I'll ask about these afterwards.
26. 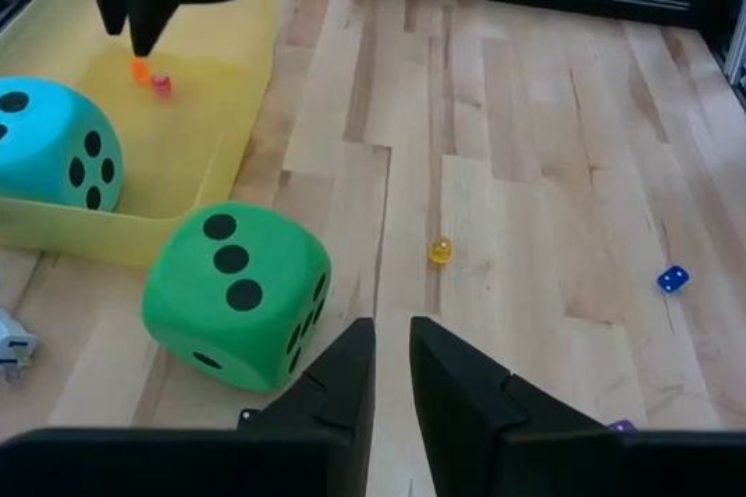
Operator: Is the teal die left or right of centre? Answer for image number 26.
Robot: Left
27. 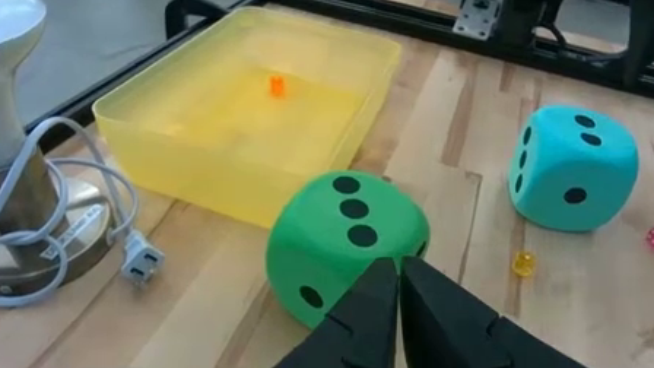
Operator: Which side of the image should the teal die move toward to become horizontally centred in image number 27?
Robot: Left
